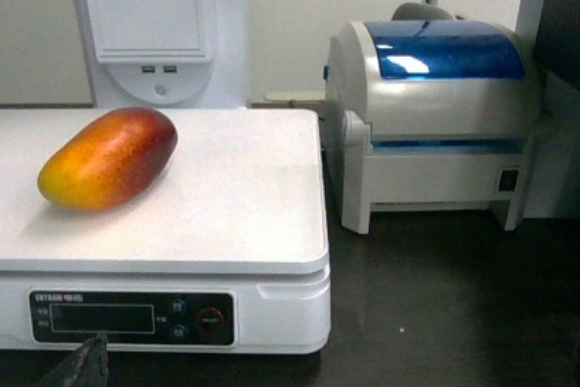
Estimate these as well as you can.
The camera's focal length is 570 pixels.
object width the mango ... 0.059 m
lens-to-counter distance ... 0.454 m
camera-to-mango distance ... 0.389 m
